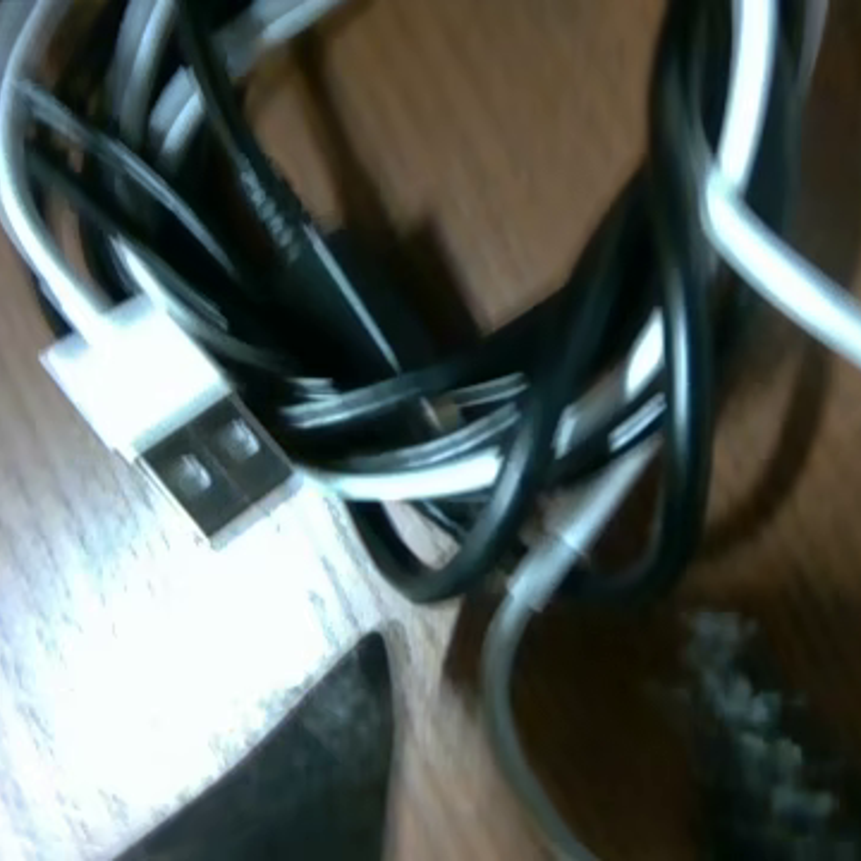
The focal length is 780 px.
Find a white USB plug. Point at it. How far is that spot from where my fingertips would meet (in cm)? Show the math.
Where the fingertips would meet: at (524, 712), depth ~ 9.5 cm
White USB plug: at (147, 391), depth ~ 8.8 cm
Ahead = object depth - fingertip depth = 8.8 - 9.5 = -0.7 cm
Right of the fingertips ~ -4.3 cm
Down from the fingertips ~ -3.9 cm
Straight-line distance = sqrt(ahead**2 + right**2 + down**2) = sqrt((-0.7)**2 + (-4.3)**2 + (-3.9)**2) = 5.8 cm
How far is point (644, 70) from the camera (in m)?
0.104
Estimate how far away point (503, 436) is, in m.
0.087
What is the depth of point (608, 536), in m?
0.105
